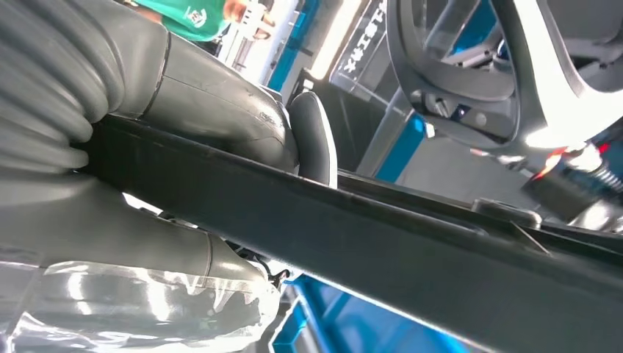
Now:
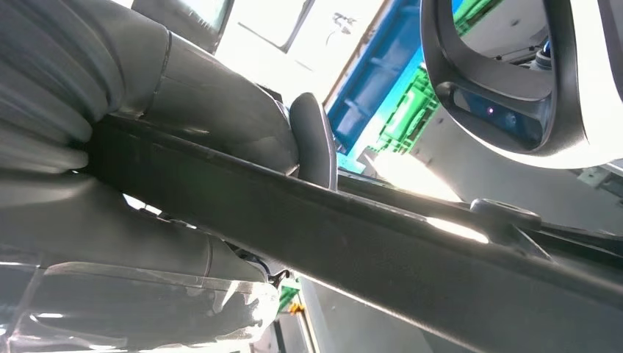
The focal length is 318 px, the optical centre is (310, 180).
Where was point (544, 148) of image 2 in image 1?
[515, 142]
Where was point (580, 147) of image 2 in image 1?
[544, 136]
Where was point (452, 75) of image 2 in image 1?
[421, 83]
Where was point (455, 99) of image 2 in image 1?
[427, 105]
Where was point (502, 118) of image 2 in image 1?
[473, 119]
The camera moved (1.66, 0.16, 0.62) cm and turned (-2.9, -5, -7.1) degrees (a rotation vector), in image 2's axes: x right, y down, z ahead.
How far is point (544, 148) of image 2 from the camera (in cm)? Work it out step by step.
Same point in image 1: (515, 142)
Lens distortion: small
Without the rotation = (515, 142) rotated by (2.9, 5, 7.1) degrees = (562, 152)
Parallax in x = 562 − 544 = 18 px
Pixels from centre = 562 − 310 = 252 px
Depth = (focal length × move right − pixels from centre × move ahead) ÷ parallax = (318 × 1.66 − 252 × 0.62) ÷ 18 = (527.88 − 156.24) ÷ 18 = 371.64 ÷ 18 = 20.6 cm
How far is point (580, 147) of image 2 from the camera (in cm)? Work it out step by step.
Same point in image 1: (544, 136)
Lens distortion: small
Without the rotation = (544, 136) rotated by (2.9, 5, 7.1) degrees = (597, 149)
Parallax in x = 597 − 580 = 17 px
Pixels from centre = 597 − 310 = 287 px
Depth = (focal length × move right − pixels from centre × move ahead) ÷ parallax = (318 × 1.66 − 287 × 0.62) ÷ 17 = (527.88 − 177.94) ÷ 17 = 349.94 ÷ 17 = 20.6 cm
